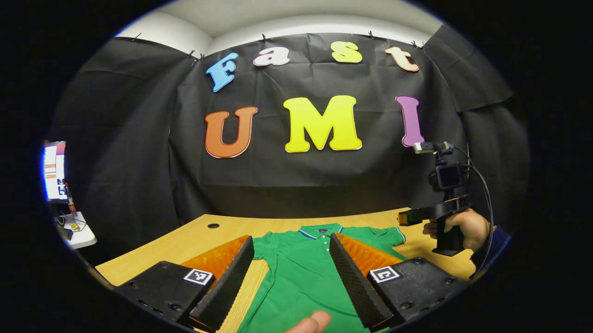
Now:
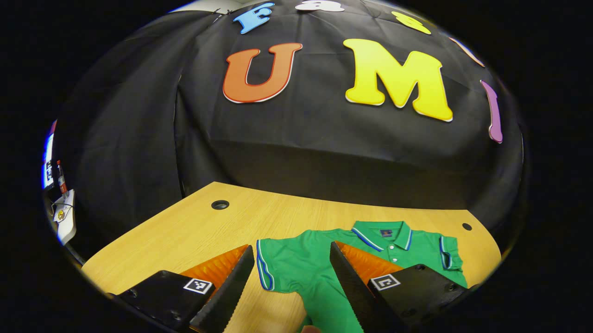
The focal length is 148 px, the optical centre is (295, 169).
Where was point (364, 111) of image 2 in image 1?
[298, 157]
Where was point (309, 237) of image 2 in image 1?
[270, 235]
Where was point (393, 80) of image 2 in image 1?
[315, 130]
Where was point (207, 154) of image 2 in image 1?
[197, 194]
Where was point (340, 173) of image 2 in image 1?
[288, 199]
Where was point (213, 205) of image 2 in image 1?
[208, 226]
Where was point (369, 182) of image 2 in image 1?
[309, 202]
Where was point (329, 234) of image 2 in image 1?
[283, 234]
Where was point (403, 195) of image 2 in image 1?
[339, 207]
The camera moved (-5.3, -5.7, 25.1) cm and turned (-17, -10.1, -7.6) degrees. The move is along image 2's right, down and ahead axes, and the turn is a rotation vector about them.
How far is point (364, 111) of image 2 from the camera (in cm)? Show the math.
Same point in image 1: (298, 157)
Lens distortion: too large to triangulate
Depth by eye ≈ 35.8 cm
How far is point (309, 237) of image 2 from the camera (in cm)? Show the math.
Same point in image 1: (270, 235)
Lens distortion: too large to triangulate
Depth by eye ≈ 29.6 cm
